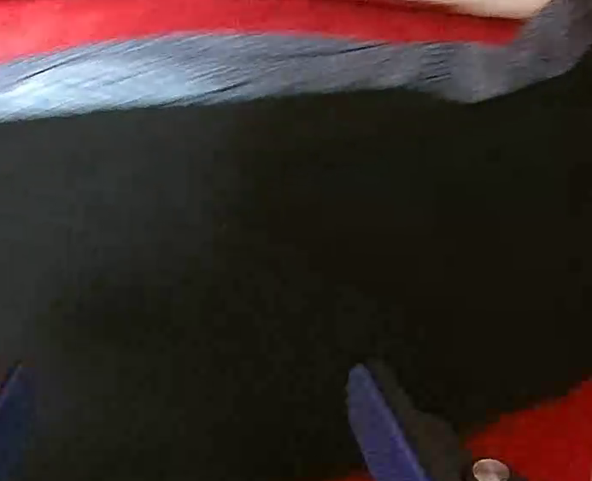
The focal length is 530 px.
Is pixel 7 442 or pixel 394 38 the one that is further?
pixel 394 38

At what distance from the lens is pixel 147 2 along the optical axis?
22.6 cm

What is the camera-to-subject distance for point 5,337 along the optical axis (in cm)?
14.9

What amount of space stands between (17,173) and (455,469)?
167mm

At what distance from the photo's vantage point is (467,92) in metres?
0.226

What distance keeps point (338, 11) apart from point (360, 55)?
0.043 metres

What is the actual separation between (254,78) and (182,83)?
0.096 ft

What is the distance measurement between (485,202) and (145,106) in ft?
0.468

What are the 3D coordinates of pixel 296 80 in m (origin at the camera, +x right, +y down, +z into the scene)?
(0.001, -0.064, 0.207)

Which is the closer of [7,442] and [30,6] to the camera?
[7,442]

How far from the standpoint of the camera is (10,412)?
94 millimetres

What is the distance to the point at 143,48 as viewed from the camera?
0.191 metres

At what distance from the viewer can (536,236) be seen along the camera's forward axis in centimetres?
21.3

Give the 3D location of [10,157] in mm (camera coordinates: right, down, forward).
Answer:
(-103, -30, 170)

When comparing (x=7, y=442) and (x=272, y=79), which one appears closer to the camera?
(x=7, y=442)

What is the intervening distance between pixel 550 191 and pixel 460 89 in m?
0.062

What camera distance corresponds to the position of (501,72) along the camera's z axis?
0.237m

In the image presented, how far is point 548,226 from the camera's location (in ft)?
0.710

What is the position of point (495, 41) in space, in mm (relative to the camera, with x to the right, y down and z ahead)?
(114, -106, 262)

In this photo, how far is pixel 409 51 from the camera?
22.4 cm

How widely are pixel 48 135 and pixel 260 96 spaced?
8.3 centimetres
